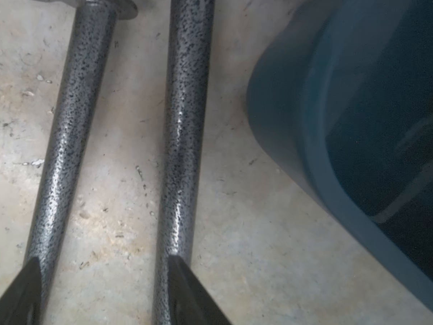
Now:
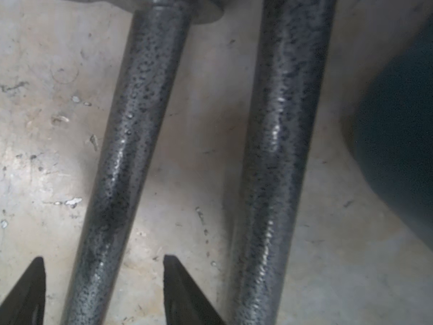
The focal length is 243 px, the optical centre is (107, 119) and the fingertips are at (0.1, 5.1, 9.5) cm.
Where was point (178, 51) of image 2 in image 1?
[106, 36]
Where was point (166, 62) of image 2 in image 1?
[97, 43]
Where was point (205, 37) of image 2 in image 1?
[138, 30]
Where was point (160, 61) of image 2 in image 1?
[93, 42]
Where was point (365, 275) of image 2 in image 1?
[269, 220]
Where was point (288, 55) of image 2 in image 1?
[183, 40]
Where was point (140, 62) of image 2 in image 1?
[79, 43]
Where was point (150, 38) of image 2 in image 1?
[85, 25]
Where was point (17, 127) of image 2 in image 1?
out of view
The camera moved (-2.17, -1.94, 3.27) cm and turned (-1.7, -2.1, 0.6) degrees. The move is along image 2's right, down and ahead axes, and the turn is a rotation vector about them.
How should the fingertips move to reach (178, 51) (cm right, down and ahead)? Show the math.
In image 1: (106, 36)
Lens distortion: small
With the camera's turn undone = (106, 36) rotated by (1.7, 2.1, -0.6) degrees = (114, 28)
Disparity in x = 114 - 178 = -64 px
Pixels from centre = 114 - 107 = 7 px
Depth = (focal length · move right - pixels from centre · move ahead) / disparity = (243 · (-2.17) - 7 · 3.27) / (-64) = (-527.31 - 22.89) / (-64) = -550.2 / (-64) = 8.6 cm
Right of the camera = (x - centre x) · depth / focal length = (178 - 107) · 8.6 / 243 = 2.5 cm
Down from the camera = (y - centre y) · depth / focal length = (51 - 119) · 8.6 / 243 = -2.4 cm
Offset = (right, down, depth) - fingertips = (2.5, -2.4, 8.6) - (0.1, 5.1, 9.5) = (2.4, -7.5, -0.9) cm
Between the fingers? no
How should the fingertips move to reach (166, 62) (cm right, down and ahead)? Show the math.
In image 1: (97, 43)
Lens distortion: small
With the camera's turn undone = (97, 43) rotated by (1.7, 2.1, -0.6) degrees = (105, 35)
Disparity in x = 105 - 166 = -61 px
Pixels from centre = 105 - 107 = -2 px
Depth = (focal length · move right - pixels from centre · move ahead) / disparity = (243 · (-2.17) - (-2) · 3.27) / (-61) = (-527.31 - (-6.54)) / (-61) = -520.77 / (-61) = 8.5 cm
Right of the camera = (x - centre x) · depth / focal length = (166 - 107) · 8.5 / 243 = 2.1 cm
Down from the camera = (y - centre y) · depth / focal length = (62 - 119) · 8.5 / 243 = -2.0 cm
Offset = (right, down, depth) - fingertips = (2.1, -2.0, 8.5) - (0.1, 5.1, 9.5) = (2.0, -7.1, -1.0) cm
Between the fingers? no
